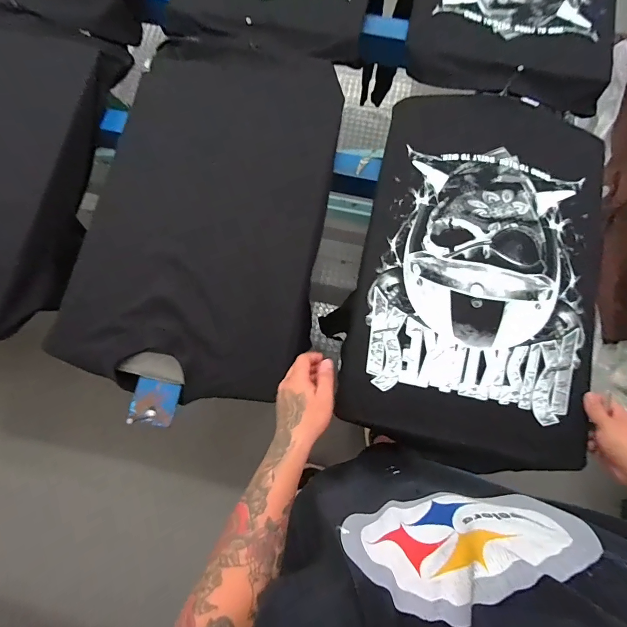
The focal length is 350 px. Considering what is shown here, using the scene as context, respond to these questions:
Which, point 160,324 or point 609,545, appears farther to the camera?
point 160,324

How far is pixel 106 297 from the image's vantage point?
597 mm

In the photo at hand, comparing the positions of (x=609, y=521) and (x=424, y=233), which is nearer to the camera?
(x=609, y=521)

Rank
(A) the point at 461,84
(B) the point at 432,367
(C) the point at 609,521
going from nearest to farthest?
1. (C) the point at 609,521
2. (B) the point at 432,367
3. (A) the point at 461,84

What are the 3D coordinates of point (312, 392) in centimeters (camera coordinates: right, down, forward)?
(-0.2, 11.2, 49.7)

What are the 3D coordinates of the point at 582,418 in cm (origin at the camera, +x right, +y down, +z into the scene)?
(43.9, 17.1, 57.0)

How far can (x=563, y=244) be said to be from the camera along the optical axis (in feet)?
2.050

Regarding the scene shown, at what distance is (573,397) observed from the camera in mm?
576

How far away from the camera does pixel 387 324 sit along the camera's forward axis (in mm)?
602

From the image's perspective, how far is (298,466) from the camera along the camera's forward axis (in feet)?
1.485

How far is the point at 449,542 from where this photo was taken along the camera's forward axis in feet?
1.011

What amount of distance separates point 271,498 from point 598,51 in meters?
1.025

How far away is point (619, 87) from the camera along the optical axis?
59.22 inches

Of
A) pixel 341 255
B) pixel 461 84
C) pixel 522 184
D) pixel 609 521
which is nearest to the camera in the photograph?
pixel 609 521

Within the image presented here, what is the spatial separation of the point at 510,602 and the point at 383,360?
1.282 ft

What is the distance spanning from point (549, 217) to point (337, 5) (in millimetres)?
612

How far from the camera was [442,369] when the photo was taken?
590 millimetres

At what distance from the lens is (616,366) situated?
1.359m

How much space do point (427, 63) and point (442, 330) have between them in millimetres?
579

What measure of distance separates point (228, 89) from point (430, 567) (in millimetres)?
816

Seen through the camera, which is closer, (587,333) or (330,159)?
(587,333)

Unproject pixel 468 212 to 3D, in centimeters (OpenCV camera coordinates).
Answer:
(28.3, -18.5, 63.9)

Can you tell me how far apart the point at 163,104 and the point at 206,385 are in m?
0.548
